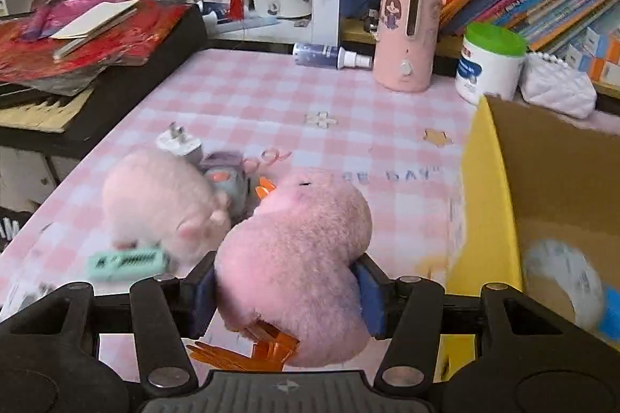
Between the box at 546,160 and the image centre, which has the larger pixel x-coordinate, the centre or the object?
Answer:
The object.
Which thirds line would the box at 546,160 have to cross the centre of the frame to reach: left or right?
Answer:
Left.
Would someone who claims the black Yamaha keyboard at 57,131 lies left of the image centre be mistaken?
Answer:
No.
